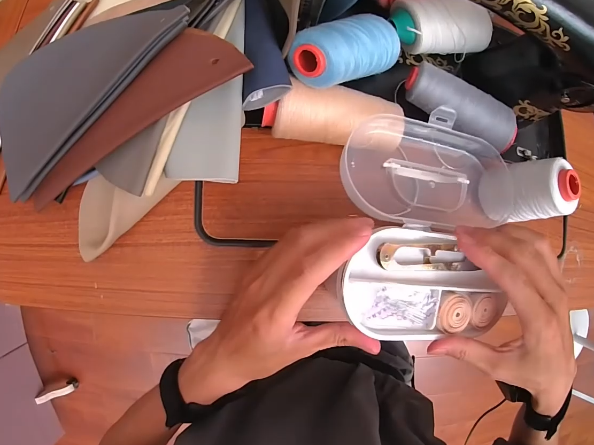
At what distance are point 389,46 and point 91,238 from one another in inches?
11.74

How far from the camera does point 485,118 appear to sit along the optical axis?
246 millimetres

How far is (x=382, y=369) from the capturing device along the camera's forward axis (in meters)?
0.437

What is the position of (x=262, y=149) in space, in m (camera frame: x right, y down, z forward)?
(-0.029, -0.063, 0.277)

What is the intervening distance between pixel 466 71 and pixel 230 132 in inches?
10.28

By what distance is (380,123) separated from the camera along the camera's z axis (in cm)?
24.1

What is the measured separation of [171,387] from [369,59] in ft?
1.012

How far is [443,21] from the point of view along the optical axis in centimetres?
23.5

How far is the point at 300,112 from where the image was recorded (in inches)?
8.97

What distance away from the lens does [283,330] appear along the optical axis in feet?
0.628

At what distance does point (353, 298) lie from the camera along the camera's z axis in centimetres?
19.8

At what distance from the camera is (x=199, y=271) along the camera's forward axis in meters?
0.264

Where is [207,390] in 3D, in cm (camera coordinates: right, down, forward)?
(-6.9, 13.2, 22.9)

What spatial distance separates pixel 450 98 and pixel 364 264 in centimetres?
16.9

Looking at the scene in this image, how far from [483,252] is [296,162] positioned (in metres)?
0.166

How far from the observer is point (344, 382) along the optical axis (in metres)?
0.360

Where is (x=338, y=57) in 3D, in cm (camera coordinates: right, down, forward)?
(3.0, -11.0, 19.7)

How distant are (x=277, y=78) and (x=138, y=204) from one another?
0.454 feet
